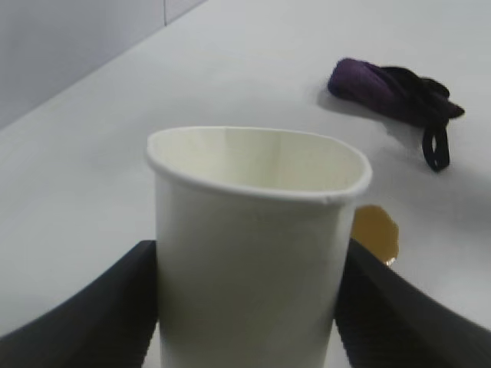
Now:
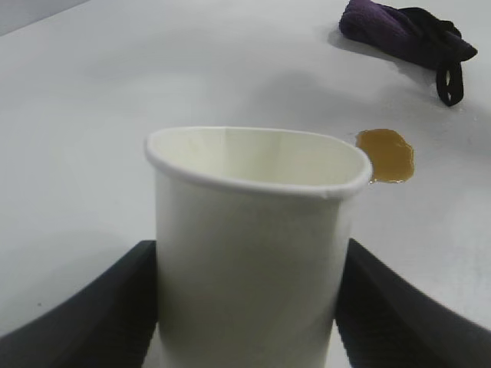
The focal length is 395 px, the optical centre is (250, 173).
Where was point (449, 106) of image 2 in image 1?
[437, 172]
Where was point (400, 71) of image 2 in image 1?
[388, 133]
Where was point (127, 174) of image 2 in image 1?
hidden
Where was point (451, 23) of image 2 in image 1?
[436, 83]
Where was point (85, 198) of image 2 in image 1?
hidden
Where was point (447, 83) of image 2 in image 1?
[433, 150]
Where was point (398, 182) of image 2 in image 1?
hidden
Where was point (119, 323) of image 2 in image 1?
on the gripper
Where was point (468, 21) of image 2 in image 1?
[458, 64]
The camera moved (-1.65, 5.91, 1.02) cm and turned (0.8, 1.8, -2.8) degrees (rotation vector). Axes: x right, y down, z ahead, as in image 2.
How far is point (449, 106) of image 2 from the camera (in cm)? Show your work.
In image 1: (437, 172)
Lens distortion: small
With the camera's turn undone = (437, 172) rotated by (-0.8, -1.8, 2.8) degrees = (422, 186)
Parallax in y = 186 − 106 = 80 px
Pixels from centre = 186 − 173 = 13 px
Depth = (focal length × move down − pixels from centre × move ahead) ÷ parallax = (395 × 5.91 − 13 × 1.02) ÷ 80 = (2334.45 − 13.26) ÷ 80 = 2321.19 ÷ 80 = 29.0 cm
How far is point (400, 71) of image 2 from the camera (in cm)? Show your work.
In image 1: (388, 133)
Lens distortion: small
With the camera's turn undone = (388, 133) rotated by (-0.8, -1.8, 2.8) degrees = (376, 145)
Parallax in y = 145 − 71 = 74 px
Pixels from centre = 145 − 173 = -28 px
Depth = (focal length × move down − pixels from centre × move ahead) ÷ parallax = (395 × 5.91 − (-28) × 1.02) ÷ 74 = (2334.45 − (-28.56)) ÷ 74 = 2363.01 ÷ 74 = 31.9 cm
